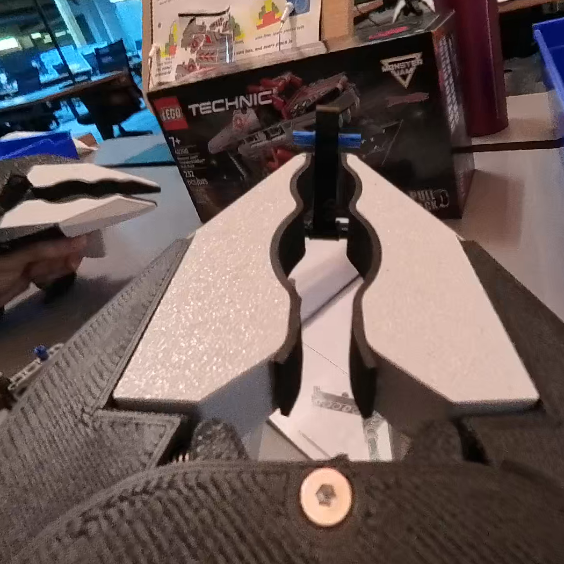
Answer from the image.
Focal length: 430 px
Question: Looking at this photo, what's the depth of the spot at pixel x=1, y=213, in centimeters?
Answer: 33.2 centimeters.

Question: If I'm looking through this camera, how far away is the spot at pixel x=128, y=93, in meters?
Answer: 3.757 meters.

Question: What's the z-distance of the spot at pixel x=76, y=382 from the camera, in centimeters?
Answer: 7.4 centimeters.

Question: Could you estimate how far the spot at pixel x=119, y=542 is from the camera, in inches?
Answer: 2.1 inches.

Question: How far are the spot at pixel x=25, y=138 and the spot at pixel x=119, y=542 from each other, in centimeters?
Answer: 74.4 centimeters.

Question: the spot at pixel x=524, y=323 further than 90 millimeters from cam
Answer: Nope.

